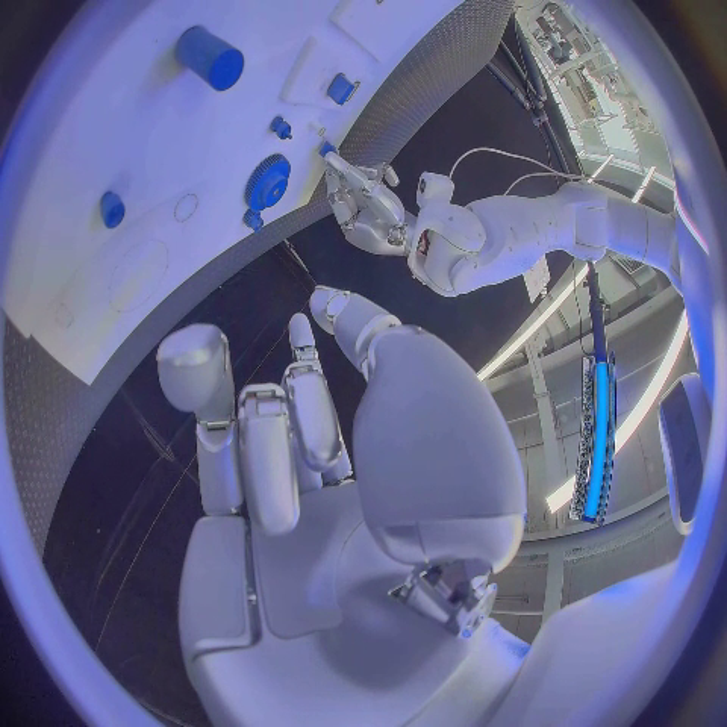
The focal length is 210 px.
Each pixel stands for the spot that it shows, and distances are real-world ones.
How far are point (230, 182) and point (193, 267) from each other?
0.305 ft

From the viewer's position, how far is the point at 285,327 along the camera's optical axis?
856mm

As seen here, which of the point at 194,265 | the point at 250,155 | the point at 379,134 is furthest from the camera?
the point at 379,134

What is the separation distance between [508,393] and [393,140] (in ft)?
9.429

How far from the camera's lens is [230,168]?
133 mm

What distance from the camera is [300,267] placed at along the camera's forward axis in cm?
86.6

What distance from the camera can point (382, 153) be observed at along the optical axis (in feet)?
1.369

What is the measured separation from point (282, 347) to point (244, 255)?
0.572 m

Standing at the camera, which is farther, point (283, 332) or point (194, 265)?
point (283, 332)

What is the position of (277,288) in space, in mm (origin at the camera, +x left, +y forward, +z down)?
(349, 849, -264)

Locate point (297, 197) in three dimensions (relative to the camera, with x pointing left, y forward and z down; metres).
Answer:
(0.099, 0.295, -0.223)

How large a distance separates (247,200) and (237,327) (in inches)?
25.74

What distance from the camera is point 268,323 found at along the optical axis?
81.6cm

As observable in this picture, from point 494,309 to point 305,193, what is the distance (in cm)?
93.1

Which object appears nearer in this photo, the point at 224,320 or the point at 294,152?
the point at 294,152

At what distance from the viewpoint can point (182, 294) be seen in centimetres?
20.1

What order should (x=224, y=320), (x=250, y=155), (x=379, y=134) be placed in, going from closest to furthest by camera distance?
(x=250, y=155)
(x=379, y=134)
(x=224, y=320)

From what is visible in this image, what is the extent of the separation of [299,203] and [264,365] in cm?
59.1

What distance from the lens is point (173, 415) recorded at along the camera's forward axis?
54.5cm

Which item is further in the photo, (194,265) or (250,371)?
(250,371)

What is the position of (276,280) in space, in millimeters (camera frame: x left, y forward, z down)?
(356, 844, -292)

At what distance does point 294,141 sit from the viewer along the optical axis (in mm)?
174

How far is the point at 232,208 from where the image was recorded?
0.177m
